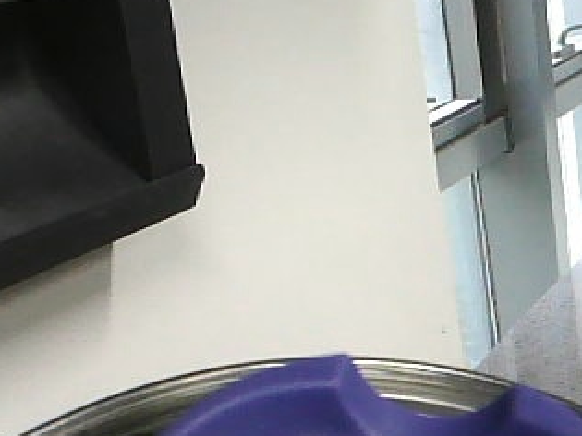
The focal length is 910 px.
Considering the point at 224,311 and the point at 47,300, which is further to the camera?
the point at 224,311

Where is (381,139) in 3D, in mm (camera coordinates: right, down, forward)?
(76, -66, 761)

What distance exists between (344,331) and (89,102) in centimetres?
33.2

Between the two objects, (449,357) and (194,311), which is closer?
(194,311)

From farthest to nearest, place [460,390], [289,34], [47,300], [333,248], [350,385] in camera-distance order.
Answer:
[333,248] → [289,34] → [47,300] → [460,390] → [350,385]

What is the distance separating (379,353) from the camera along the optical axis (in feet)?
2.56

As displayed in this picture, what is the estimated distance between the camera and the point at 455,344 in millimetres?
896

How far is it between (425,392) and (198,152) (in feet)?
1.30

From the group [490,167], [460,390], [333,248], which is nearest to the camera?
[460,390]

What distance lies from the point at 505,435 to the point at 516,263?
5.754 feet

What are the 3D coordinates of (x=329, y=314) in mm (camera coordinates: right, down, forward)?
(30, 76, 716)

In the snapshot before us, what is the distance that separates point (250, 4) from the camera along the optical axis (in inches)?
24.23

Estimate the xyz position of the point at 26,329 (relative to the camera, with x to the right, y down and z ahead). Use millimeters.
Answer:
(-136, 59, 495)

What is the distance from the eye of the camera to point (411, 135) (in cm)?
80.0

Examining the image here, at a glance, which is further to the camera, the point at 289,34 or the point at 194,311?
the point at 289,34

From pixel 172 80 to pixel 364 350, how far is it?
35.8cm

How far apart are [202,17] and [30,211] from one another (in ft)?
0.68

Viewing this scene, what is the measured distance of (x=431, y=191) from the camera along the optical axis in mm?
835

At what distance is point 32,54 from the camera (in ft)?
1.54

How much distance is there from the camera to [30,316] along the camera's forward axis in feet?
1.63

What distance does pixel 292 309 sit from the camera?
677 millimetres

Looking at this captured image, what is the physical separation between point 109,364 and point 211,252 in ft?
0.34

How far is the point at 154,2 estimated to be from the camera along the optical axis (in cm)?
46.2
